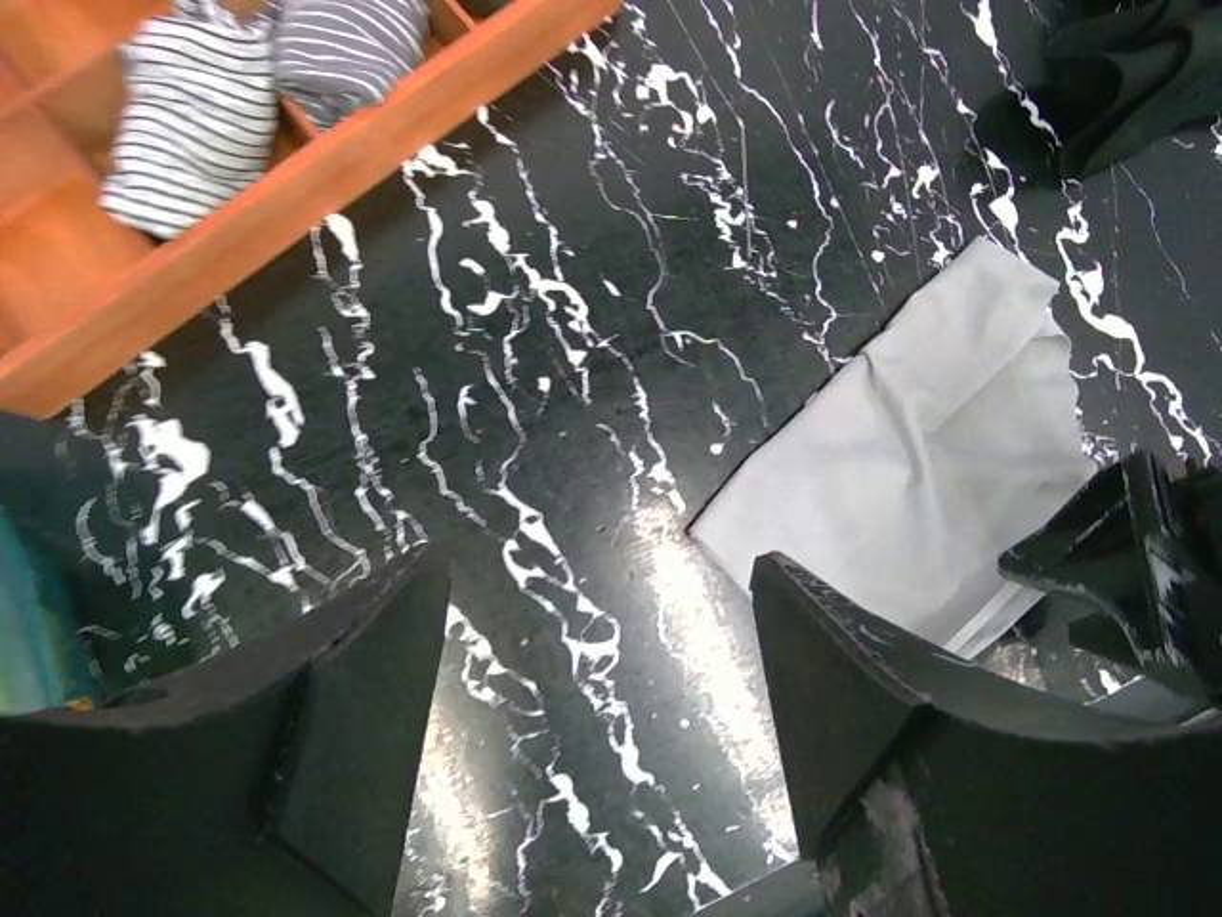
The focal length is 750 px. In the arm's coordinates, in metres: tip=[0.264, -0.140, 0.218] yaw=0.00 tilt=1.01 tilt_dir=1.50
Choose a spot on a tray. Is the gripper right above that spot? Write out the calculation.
Tray: at (62, 46)
Going straight down, the gripper lands at: (557, 565)
Gap right in the image ≈ -0.238 m
Gap up in the image ≈ 0.238 m
Image right, in the arm's axes = (cos(yaw), sin(yaw)) = (cos(0.00), sin(0.00)) = (1.000, 0.000)
Image up, in the arm's axes = (-sin(yaw), cos(yaw)) = (0.000, 1.000)
Move = gap right · image right + gap up · image up = -0.238 · (1.000, 0.000) + 0.238 · (0.000, 1.000) = (-0.238, 0.238) m
Target = tip + move = (0.264, -0.140) + (-0.238, 0.238) = (0.026, 0.098) m
Distance to move = √((-0.238)² + 0.238²) = 0.337 m
Lined up (within 0.02 m)? 0.337 ≥ 0.02, so no
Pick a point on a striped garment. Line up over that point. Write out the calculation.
Striped garment: at (197, 125)
Going straight down, the gripper lands at: (557, 565)
Gap right in the image ≈ -0.152 m
Gap up in the image ≈ 0.175 m
Image right, in the arm's axes = (cos(yaw), sin(yaw)) = (cos(0.00), sin(0.00)) = (1.000, 0.000)
Image up, in the arm's axes = (-sin(yaw), cos(yaw)) = (0.000, 1.000)
Move = gap right · image right + gap up · image up = -0.152 · (1.000, 0.000) + 0.175 · (0.000, 1.000) = (-0.152, 0.175) m
Target = tip + move = (0.264, -0.140) + (-0.152, 0.175) = (0.112, 0.035) m
Distance to move = √((-0.152)² + 0.175²) = 0.232 m
Lined up to begin with (within 0.02 m)? 0.232 ≥ 0.02, so no
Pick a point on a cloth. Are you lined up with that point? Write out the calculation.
Cloth: at (936, 449)
Going straight down, the gripper lands at: (557, 565)
Gap right in the image ≈ 0.194 m
Gap up in the image ≈ 0.060 m
Image right, in the arm's axes = (cos(yaw), sin(yaw)) = (cos(0.00), sin(0.00)) = (1.000, 0.000)
Image up, in the arm's axes = (-sin(yaw), cos(yaw)) = (0.000, 1.000)
Move = gap right · image right + gap up · image up = 0.194 · (1.000, 0.000) + 0.060 · (0.000, 1.000) = (0.194, 0.060) m
Target = tip + move = (0.264, -0.140) + (0.194, 0.060) = (0.458, -0.080) m
Distance to move = √(0.194² + 0.060²) = 0.203 m
Lined up (within 0.02 m)? 0.203 ≥ 0.02, so no
